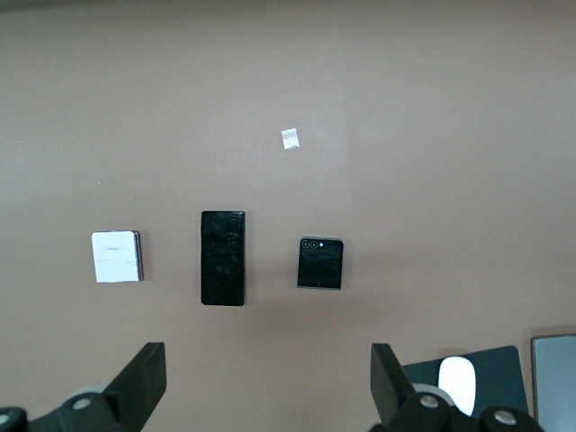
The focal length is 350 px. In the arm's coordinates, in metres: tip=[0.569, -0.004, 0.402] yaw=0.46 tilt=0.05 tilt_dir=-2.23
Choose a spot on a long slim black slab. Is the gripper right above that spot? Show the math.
Long slim black slab: at (221, 257)
Spot straight below the gripper: (297, 229)
Error right in the picture ≈ -0.124 m
Error up in the picture ≈ -0.042 m
Picture right, in the arm's axes = (cos(yaw), sin(yaw)) = (cos(0.46), sin(0.46)) = (0.896, 0.444)
Picture up, in the arm's axes = (-sin(yaw), cos(yaw)) = (-0.444, 0.896)
Move = error right × picture right + error up × picture up = -0.124 × (0.896, 0.444) + (-0.042) × (-0.444, 0.896) = (-0.092, -0.093) m
Target = tip + move = (0.569, -0.004) + (-0.092, -0.093) = (0.477, -0.097) m
Distance to move = √((-0.092)² + (-0.093)²) = 0.131 m
Lined up (within 0.02 m)? 0.131 ≥ 0.02, so no
